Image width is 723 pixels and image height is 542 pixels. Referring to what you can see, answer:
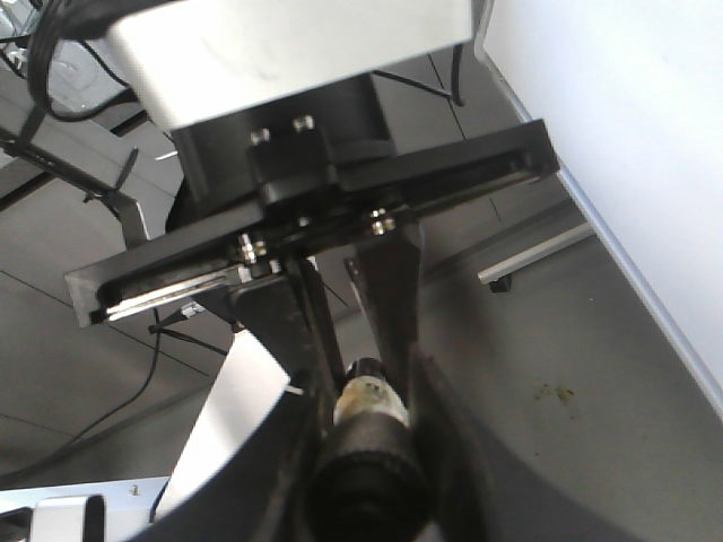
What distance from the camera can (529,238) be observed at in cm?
129.8

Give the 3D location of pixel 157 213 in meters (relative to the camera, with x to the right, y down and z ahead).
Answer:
(-0.168, -0.037, 0.469)

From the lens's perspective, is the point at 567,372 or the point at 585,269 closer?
the point at 567,372

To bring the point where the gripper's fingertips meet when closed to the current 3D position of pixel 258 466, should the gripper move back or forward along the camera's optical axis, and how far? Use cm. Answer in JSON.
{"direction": "back", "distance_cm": 3.9}

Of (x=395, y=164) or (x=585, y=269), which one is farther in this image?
(x=585, y=269)

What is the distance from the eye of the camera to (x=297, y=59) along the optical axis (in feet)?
0.357

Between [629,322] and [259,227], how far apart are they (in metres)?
1.158

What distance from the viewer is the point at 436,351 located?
132.3 cm

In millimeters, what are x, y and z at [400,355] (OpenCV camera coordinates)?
(13, 31, 175)

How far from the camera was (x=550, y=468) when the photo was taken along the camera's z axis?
108.5 centimetres

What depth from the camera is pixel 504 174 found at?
188 mm

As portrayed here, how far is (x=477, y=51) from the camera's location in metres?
0.759

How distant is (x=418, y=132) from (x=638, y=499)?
75.3cm

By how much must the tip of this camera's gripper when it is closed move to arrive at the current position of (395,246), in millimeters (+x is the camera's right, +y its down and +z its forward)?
(9, -35, 55)

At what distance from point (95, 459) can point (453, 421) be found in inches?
71.69

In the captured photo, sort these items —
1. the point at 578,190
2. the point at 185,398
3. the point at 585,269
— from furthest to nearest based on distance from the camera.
the point at 185,398 > the point at 585,269 > the point at 578,190

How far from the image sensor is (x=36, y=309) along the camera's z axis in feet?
3.679

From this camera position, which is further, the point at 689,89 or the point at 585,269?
the point at 585,269

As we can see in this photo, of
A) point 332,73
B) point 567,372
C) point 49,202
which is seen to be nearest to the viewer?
point 332,73

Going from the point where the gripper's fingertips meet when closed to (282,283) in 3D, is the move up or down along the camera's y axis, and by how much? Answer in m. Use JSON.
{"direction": "up", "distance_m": 0.024}

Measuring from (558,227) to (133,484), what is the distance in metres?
1.007

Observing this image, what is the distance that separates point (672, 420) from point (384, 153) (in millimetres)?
1080

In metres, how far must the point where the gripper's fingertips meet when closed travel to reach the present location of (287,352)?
0.064

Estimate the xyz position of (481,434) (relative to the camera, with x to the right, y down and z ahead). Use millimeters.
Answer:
(19, 27, 85)

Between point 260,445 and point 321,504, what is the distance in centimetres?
1.3

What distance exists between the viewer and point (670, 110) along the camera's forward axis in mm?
447

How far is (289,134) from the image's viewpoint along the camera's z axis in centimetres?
15.7
